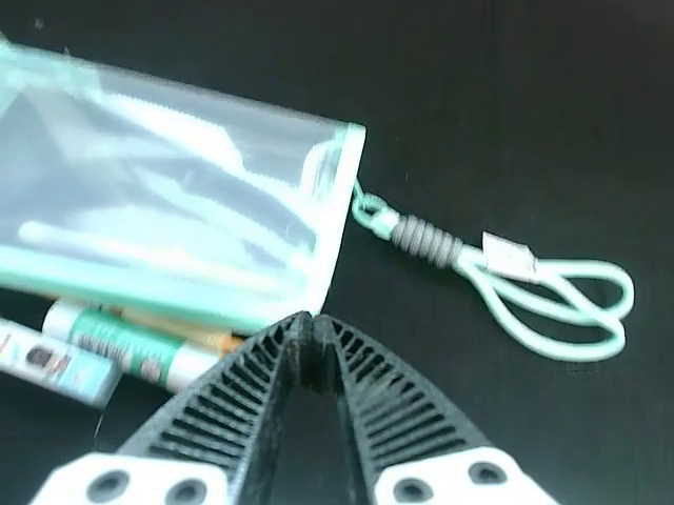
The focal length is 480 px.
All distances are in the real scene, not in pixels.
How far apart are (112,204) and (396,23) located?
23.9 cm

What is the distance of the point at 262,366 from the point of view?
0.11m

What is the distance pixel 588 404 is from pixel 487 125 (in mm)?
181

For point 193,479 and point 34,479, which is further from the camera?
point 34,479

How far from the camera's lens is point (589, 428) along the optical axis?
9.35 inches

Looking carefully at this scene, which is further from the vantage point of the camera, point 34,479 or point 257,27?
point 257,27

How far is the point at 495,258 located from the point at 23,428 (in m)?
0.25

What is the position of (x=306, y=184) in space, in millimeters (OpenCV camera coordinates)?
(-16, -36, 282)

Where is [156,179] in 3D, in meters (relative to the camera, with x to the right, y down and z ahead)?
(-0.104, -0.039, 0.279)

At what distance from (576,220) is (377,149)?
129 mm

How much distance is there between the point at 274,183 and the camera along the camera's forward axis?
281 millimetres

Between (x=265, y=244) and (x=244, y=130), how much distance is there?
0.08m

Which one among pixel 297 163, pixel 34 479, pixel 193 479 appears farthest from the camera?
pixel 297 163

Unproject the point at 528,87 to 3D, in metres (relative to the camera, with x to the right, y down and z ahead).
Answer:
(0.137, -0.112, 0.339)

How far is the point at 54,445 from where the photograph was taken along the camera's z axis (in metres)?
0.21

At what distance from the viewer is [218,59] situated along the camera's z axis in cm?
32.5

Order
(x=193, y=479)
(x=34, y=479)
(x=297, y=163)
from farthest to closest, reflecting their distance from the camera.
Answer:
(x=297, y=163), (x=34, y=479), (x=193, y=479)

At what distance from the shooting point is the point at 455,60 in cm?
34.6

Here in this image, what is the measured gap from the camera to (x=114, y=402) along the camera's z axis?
22.5cm

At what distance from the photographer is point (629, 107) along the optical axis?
34.0 cm

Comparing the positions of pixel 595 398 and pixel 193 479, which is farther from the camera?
pixel 595 398

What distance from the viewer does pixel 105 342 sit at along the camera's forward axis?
21.9 cm

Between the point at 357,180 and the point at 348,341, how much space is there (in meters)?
0.18
